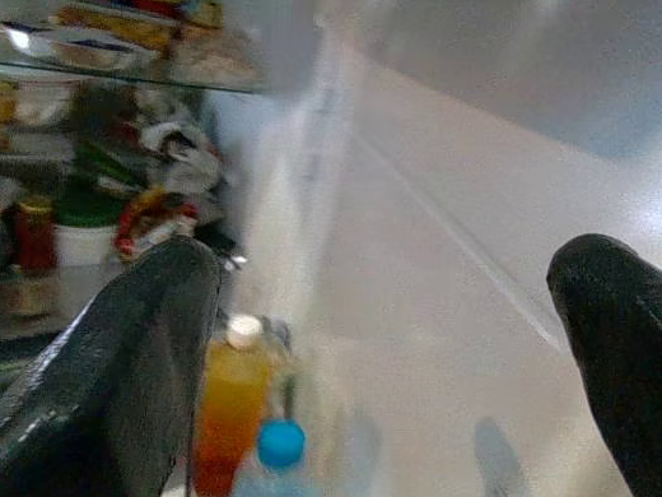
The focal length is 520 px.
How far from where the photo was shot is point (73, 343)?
0.064m

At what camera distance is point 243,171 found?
0.741m

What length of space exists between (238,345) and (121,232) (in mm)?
344

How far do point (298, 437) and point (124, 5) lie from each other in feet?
2.398

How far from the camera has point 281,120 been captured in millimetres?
643

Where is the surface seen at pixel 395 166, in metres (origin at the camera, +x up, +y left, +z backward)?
(0.073, -0.057, -0.453)

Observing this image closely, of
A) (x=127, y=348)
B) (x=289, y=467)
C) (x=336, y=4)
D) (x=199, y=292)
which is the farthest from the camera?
(x=336, y=4)

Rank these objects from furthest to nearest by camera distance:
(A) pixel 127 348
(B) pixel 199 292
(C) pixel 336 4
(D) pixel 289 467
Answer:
1. (C) pixel 336 4
2. (D) pixel 289 467
3. (B) pixel 199 292
4. (A) pixel 127 348

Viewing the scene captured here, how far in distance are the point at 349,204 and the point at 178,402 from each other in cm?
45.1

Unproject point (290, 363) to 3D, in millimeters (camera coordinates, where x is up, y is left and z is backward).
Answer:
(-132, 47, -597)

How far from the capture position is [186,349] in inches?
3.25

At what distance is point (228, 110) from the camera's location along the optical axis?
30.16 inches

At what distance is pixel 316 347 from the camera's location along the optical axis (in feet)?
1.939

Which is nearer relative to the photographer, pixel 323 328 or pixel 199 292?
pixel 199 292

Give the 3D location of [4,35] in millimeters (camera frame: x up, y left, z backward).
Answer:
(235, 359, -566)

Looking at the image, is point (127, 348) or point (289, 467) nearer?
point (127, 348)

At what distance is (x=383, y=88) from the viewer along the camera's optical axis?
1.520 ft

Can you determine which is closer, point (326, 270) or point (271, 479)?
point (271, 479)

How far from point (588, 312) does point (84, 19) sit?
73.4 centimetres

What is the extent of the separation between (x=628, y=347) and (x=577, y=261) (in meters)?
0.019

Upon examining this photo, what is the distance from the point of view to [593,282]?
8.3 centimetres

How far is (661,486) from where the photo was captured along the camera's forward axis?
0.230 feet

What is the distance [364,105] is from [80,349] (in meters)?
0.458
